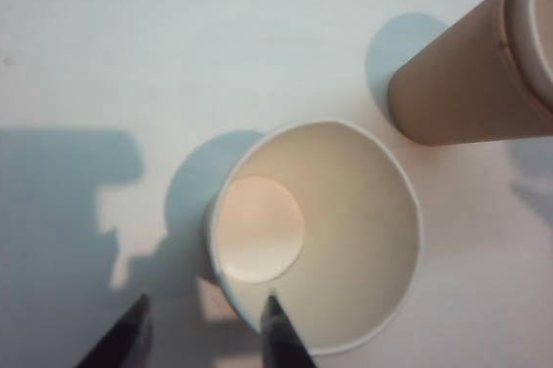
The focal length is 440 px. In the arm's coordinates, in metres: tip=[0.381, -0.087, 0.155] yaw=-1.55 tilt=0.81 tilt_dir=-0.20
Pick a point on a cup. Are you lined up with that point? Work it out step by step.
Cup: at (315, 224)
Where the gripper would land if lowered vertically: (172, 285)
Error right in the image ≈ 0.068 m
Error up in the image ≈ 0.030 m
Image right, in the arm's axes = (cos(yaw), sin(yaw)) = (cos(-1.55), sin(-1.55)) = (0.021, -1.000)
Image up, in the arm's axes = (-sin(yaw), cos(yaw)) = (1.000, 0.021)
Move = error right * image right + error up * image up = 0.068 * (0.021, -1.000) + 0.030 * (1.000, 0.021) = (0.031, -0.067) m
Target = tip + move = (0.381, -0.087) + (0.031, -0.067) = (0.412, -0.154) m
Distance to move = sqrt(0.031^2 + (-0.067)^2) = 0.074 m
Lined up (within 0.02 m)? 0.074 >= 0.02, so no
